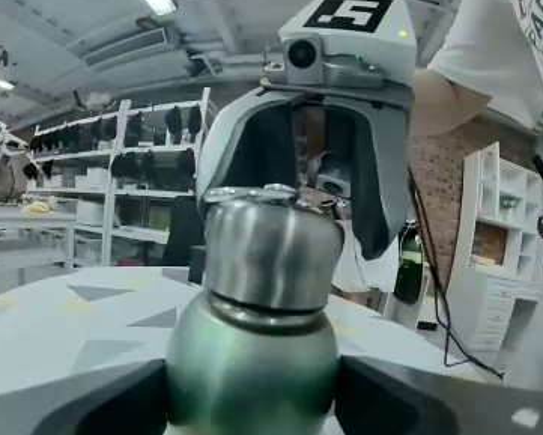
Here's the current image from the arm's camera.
The point at <78, 223> sits seven feet from the camera.
Given the point at <128, 166> and the point at <402, 181>, the farther one from the lens is the point at <128, 166>.
From where the picture was taken, the point at <107, 89> is about nine feet away.
The camera is separated from the point at <106, 66> by seven feet.
The point at <113, 179> lies at roughly seven feet from the camera.
